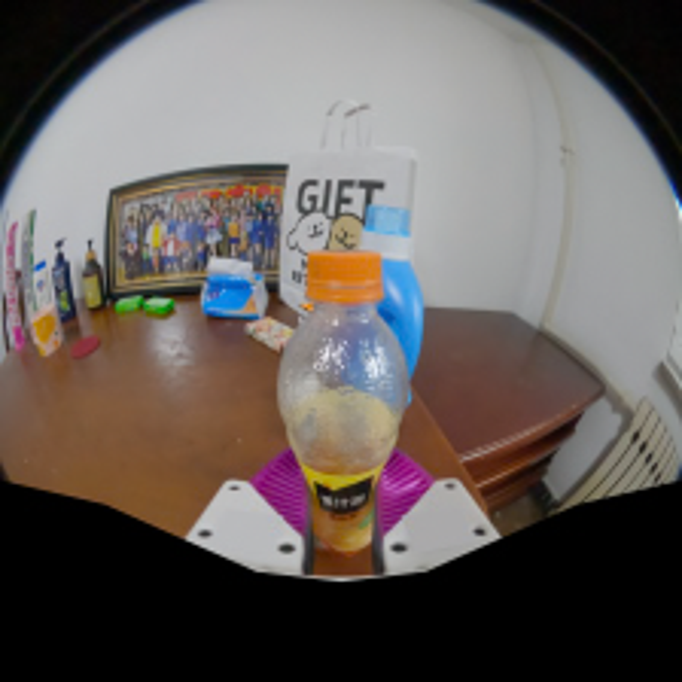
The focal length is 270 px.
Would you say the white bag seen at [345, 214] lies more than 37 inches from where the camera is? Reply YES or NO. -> NO.
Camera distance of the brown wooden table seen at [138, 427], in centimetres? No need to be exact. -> 24 centimetres.
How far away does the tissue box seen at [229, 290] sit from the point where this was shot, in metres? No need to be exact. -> 0.52 metres.
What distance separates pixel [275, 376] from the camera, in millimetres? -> 378 millimetres.
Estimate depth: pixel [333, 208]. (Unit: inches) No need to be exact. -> 18 inches.
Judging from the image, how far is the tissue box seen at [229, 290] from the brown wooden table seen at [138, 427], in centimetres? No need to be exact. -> 36 centimetres.
